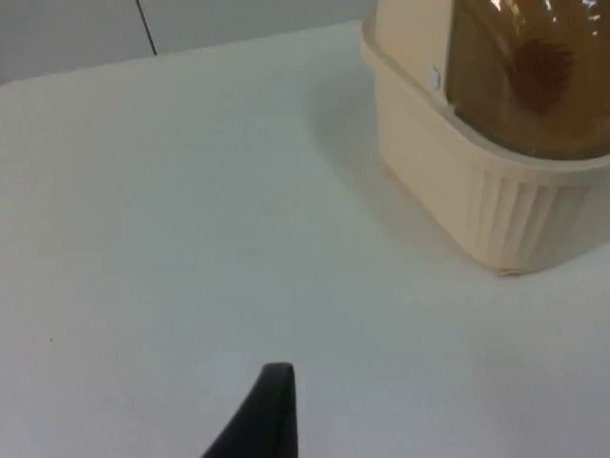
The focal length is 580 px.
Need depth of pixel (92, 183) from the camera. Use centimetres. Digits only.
58.7
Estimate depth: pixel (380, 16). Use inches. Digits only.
18.6
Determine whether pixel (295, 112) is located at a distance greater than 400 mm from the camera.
yes
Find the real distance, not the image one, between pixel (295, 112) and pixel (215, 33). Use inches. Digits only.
7.5
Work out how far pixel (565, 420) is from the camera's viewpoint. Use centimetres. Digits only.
37.9
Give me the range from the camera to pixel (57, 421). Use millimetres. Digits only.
412
